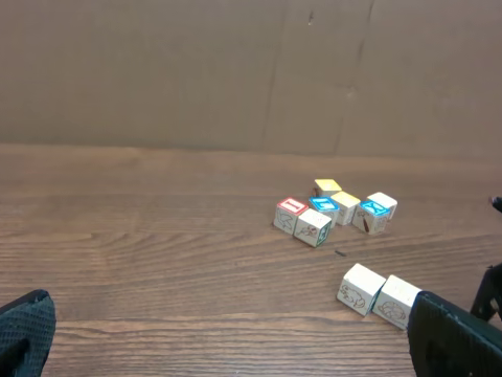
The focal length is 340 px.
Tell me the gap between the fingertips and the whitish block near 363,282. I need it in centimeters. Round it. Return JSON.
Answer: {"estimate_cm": 26}
